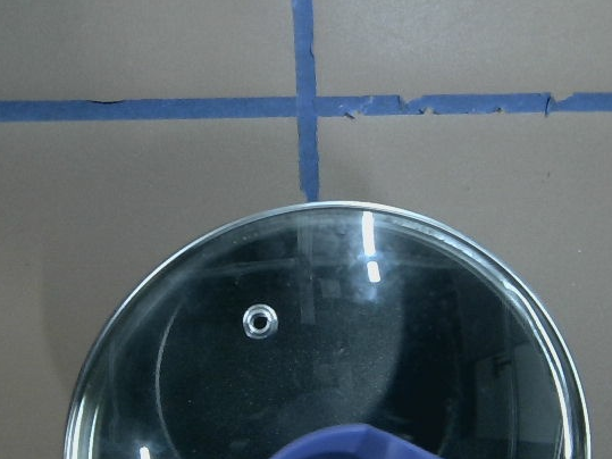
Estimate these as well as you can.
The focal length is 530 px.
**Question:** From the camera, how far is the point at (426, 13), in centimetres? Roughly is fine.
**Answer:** That's 26 cm.

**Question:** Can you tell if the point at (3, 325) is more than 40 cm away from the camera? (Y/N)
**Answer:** N

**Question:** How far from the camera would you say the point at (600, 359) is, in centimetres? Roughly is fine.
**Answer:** 28 cm, roughly.

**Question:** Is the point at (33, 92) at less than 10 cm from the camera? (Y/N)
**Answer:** N

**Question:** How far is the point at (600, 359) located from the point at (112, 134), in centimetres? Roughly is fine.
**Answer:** Roughly 27 cm in a straight line.

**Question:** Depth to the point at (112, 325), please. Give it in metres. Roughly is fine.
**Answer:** Its depth is about 0.22 m.

